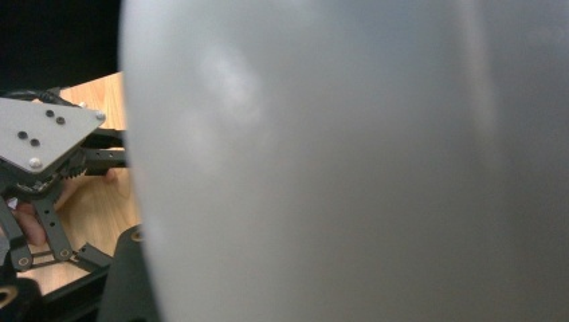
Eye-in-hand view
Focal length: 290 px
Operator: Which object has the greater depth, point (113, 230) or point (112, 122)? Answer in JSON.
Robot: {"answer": "point (112, 122)"}
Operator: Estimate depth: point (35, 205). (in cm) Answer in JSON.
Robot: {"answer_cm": 21.4}
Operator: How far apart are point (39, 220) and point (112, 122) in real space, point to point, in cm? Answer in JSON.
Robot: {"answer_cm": 19.8}
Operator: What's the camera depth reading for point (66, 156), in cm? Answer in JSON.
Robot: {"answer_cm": 20.2}
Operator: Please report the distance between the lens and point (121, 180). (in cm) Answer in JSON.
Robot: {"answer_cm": 31.7}
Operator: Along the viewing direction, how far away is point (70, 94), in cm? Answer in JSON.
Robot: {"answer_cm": 43.5}
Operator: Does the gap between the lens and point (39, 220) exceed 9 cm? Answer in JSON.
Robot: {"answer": true}
